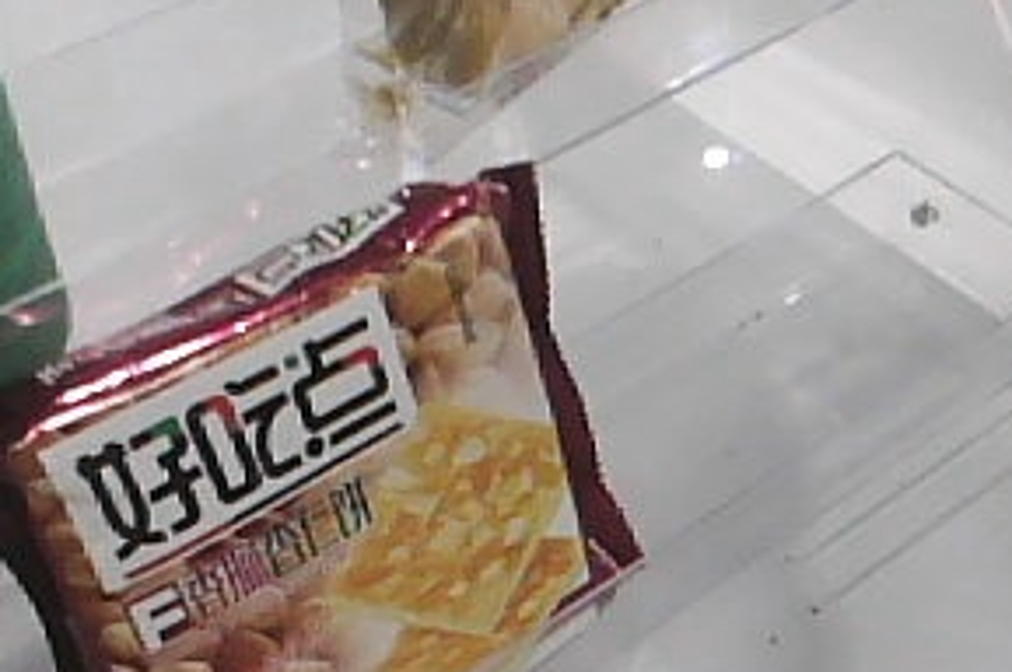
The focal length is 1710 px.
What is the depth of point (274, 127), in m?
0.590
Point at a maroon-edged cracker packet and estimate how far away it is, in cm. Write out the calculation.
Pixel: (302, 509)
Edges: (50, 643), (566, 368)
Apparent size = sqrt((566 - 50)**2 + (643 - 368)**2) = 585 px
Actual size ~ 13.6 cm
Depth = focal length * actual size / apparent size = 1710 * 13.6 / 585 = 39.8 cm
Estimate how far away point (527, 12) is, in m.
0.425
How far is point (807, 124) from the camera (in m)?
0.614
